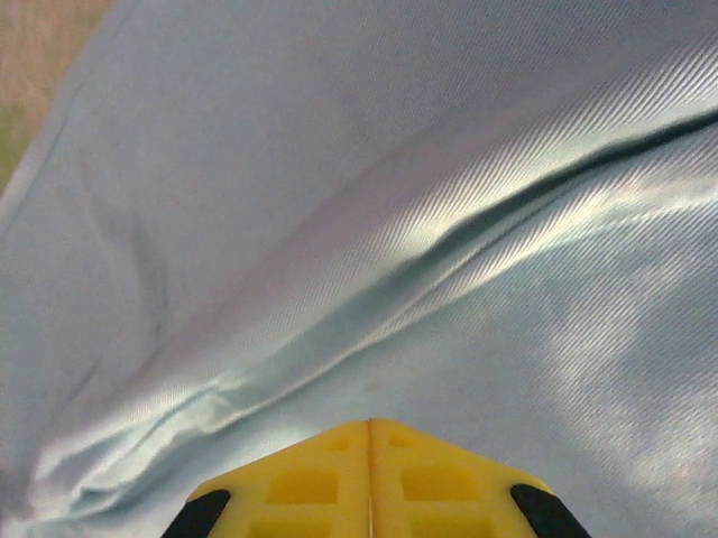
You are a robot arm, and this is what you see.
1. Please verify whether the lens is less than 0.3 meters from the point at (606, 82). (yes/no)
yes
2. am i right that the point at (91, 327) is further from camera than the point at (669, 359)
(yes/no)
yes
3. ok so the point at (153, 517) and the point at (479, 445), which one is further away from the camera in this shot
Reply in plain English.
Of the pair the point at (153, 517) and the point at (479, 445), the one farther out is the point at (153, 517).
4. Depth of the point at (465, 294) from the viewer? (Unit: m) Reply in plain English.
The image puts the point at (465, 294) at a depth of 0.172 meters.
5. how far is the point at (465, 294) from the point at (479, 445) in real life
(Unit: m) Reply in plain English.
The point at (479, 445) and the point at (465, 294) are 0.067 meters apart.
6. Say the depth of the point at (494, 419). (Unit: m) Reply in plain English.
The point at (494, 419) is at a depth of 0.179 meters.
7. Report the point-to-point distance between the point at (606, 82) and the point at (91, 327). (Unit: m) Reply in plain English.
The point at (606, 82) and the point at (91, 327) sit about 0.363 meters from each other.
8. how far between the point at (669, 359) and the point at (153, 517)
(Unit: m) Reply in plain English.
As the crow flies, the point at (669, 359) to the point at (153, 517) is 0.388 meters.
